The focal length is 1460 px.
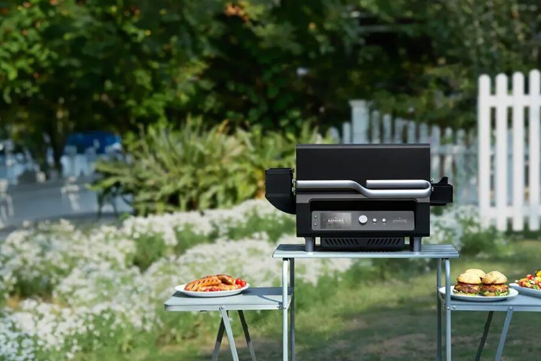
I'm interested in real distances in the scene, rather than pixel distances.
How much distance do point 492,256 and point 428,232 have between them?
7484 mm

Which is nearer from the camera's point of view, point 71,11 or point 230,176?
point 230,176

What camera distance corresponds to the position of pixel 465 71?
70.6 feet

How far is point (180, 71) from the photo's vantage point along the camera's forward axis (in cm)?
2193

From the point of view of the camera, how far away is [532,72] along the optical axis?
1560 cm

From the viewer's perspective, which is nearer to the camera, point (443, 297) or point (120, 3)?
point (443, 297)

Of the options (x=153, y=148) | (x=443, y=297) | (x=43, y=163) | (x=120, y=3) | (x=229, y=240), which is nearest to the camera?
(x=443, y=297)

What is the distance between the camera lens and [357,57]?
22007 mm

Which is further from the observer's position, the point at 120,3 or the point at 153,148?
the point at 120,3

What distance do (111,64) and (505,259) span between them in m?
7.99

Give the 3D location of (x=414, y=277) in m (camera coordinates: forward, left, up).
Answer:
(12.74, -1.26, -0.85)

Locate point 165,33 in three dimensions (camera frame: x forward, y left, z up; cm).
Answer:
(1880, 136, 190)

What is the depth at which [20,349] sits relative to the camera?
8.77m

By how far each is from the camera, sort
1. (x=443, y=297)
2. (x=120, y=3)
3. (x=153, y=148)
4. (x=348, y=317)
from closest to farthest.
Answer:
(x=443, y=297), (x=348, y=317), (x=153, y=148), (x=120, y=3)

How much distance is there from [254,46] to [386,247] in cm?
1332

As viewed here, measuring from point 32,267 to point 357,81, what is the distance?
10419 millimetres

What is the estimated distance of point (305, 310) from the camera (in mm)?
10757

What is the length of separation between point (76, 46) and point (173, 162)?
4.03 m

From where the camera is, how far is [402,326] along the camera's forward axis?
10.2 m

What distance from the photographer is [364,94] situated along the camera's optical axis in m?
21.5

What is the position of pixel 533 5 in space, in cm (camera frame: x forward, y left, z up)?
(2156, -390, 260)

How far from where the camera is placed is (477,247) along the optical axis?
14050mm

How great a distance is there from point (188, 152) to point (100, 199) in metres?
1.27
